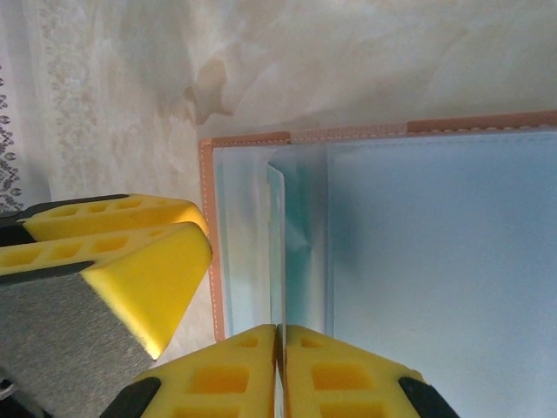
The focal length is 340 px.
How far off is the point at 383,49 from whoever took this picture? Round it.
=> 0.09 meters
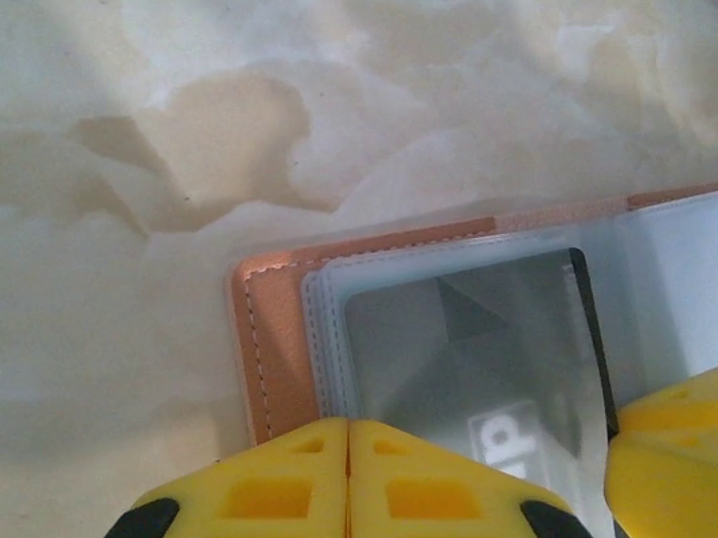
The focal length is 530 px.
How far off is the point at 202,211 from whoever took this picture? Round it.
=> 0.09 meters
